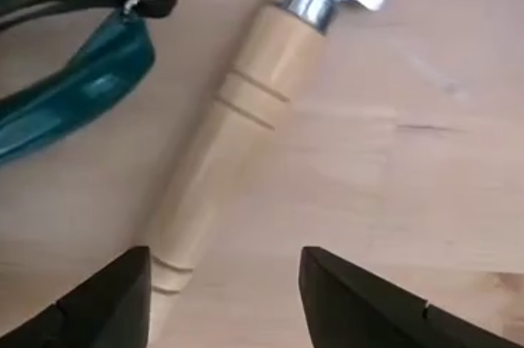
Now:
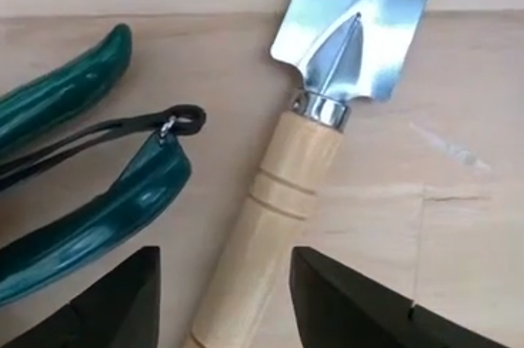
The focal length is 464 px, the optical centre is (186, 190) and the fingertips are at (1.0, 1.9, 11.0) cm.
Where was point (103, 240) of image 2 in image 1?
[50, 127]
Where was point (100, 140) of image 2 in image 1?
[53, 11]
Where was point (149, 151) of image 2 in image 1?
[108, 30]
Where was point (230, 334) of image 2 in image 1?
[182, 245]
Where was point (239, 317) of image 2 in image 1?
[192, 228]
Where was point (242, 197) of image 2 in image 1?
[207, 98]
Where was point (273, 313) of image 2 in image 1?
[228, 225]
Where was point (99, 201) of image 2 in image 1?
[46, 83]
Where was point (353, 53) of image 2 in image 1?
out of view
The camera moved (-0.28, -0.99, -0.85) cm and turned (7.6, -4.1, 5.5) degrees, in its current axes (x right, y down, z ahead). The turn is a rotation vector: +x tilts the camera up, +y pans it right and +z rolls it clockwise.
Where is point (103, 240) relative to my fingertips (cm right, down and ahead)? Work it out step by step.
Match in image 1: (50, 127)
Lens distortion: small
Without the rotation = (50, 127) rotated by (-7.6, 4.1, -5.5) degrees = (84, 201)
Shift in y = 201 - 240 = -39 px
Pixels from centre = 201 - 190 = 11 px
Depth = (focal length * move down - pixels from centre * move ahead) / shift = (464 * (-0.99) - 11 * (-0.85)) / (-39) = (-459.36 - (-9.35)) / (-39) = -450.01 / (-39) = 11.5 cm
Right of the camera = (x - centre x) * depth / focal length = (103 - 186) * 11.5 / 464 = -2.1 cm
Down from the camera = (y - centre y) * depth / focal length = (240 - 190) * 11.5 / 464 = 1.2 cm
Offset = (right, down, depth) - fingertips = (-2.1, 1.2, 11.5) - (1.0, 1.9, 11.0) = (-3.1, -0.7, 0.5) cm
Between the fingers? maybe
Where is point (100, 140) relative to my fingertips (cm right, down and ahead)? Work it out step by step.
Match in image 1: (53, 11)
Lens distortion: small
Without the rotation = (53, 11) rotated by (-7.6, 4.1, -5.5) degrees = (80, 92)
Shift in y = 92 - 140 = -48 px
Pixels from centre = 92 - 190 = -98 px
Depth = (focal length * move down - pixels from centre * move ahead) / shift = (464 * (-0.99) - (-98) * (-0.85)) / (-48) = (-459.36 - 83.3) / (-48) = -542.66 / (-48) = 11.3 cm
Right of the camera = (x - centre x) * depth / focal length = (100 - 186) * 11.3 / 464 = -2.1 cm
Down from the camera = (y - centre y) * depth / focal length = (140 - 190) * 11.3 / 464 = -1.2 cm
Offset = (right, down, depth) - fingertips = (-2.1, -1.2, 11.3) - (1.0, 1.9, 11.0) = (-3.1, -3.1, 0.3) cm
Between the fingers? no
